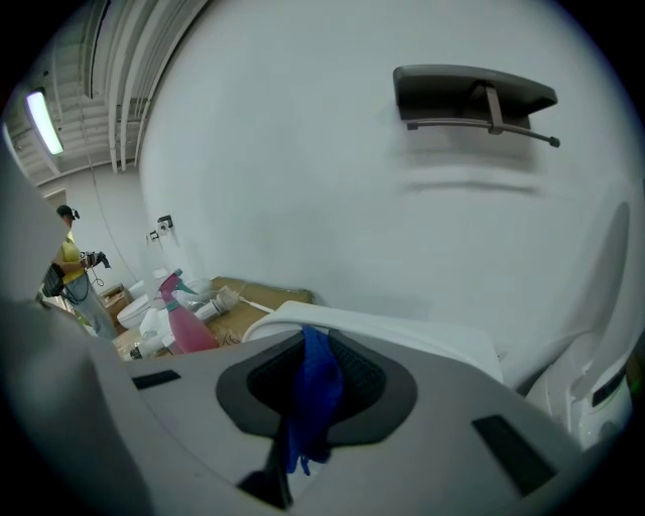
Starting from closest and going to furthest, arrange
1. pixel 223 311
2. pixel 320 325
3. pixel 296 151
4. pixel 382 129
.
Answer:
pixel 320 325 < pixel 382 129 < pixel 296 151 < pixel 223 311

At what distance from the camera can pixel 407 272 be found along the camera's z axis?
315 millimetres

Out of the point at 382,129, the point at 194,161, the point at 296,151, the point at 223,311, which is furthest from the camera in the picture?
the point at 194,161

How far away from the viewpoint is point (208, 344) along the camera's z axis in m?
0.281

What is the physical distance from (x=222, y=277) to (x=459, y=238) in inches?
36.88

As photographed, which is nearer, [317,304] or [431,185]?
[431,185]

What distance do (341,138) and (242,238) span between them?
464mm

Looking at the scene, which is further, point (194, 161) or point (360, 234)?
point (194, 161)

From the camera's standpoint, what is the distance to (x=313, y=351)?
9.0 cm

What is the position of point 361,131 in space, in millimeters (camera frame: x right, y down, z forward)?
(80, -253, 251)

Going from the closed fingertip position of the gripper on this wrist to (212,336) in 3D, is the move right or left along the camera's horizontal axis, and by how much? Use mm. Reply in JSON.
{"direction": "left", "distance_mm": 265}

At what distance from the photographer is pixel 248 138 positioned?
0.368 meters

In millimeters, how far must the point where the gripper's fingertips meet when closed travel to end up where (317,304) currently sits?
383

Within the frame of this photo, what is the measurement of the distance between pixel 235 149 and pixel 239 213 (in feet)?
0.721

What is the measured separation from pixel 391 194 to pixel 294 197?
0.232 meters

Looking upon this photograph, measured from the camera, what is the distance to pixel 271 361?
63 mm

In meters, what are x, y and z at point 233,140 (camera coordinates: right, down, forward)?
(-0.296, -0.390, 0.395)

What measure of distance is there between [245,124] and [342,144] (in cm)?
33.7

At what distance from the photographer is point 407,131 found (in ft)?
0.707

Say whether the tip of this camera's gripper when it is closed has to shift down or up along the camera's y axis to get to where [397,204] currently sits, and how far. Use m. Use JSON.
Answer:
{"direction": "up", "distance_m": 0.158}

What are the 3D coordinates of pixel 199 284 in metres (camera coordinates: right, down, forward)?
(-0.499, 0.114, 0.518)

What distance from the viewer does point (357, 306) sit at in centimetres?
41.0

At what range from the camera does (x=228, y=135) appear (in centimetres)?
39.7

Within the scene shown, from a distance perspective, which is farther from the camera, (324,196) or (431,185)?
(324,196)

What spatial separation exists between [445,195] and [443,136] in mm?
111

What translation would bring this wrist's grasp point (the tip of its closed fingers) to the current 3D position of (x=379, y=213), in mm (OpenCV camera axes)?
(127, -144, 193)

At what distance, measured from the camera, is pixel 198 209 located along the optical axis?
643 millimetres
